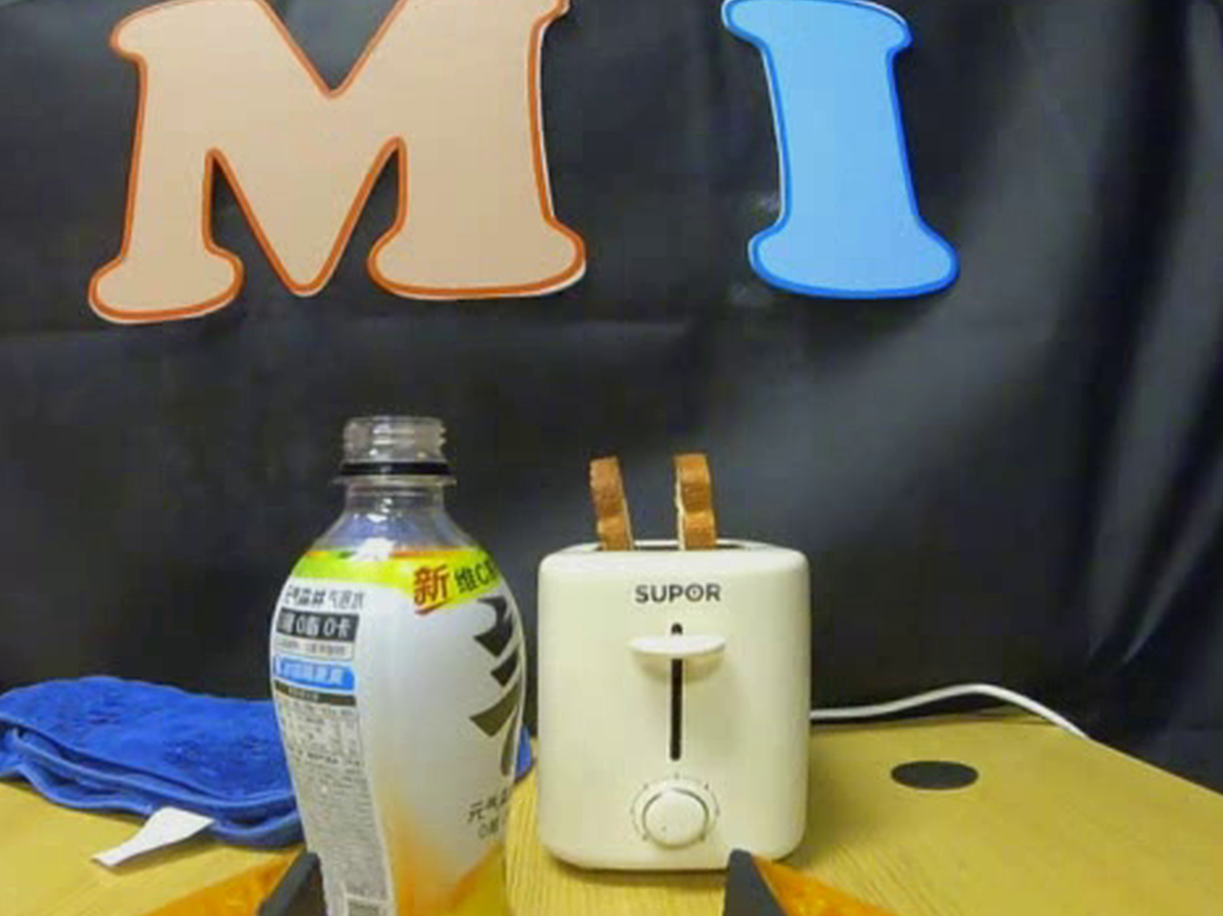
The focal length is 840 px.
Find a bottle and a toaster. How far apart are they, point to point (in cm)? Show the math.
Bottle: at (394, 615), depth: about 16.3 cm
Toaster: at (662, 623), depth: about 30.5 cm
Offset across the image: about 7.7 cm
Depth offset = 30.5 - 16.3 = 14.2 cm
Straight-line distance = sqrt(offset across the image^2 + depth offset^2) = sqrt(7.7^2 + 14.2^2) = 16.2 cm
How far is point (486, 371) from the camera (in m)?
0.51
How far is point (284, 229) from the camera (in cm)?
48.4
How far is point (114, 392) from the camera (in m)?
0.53
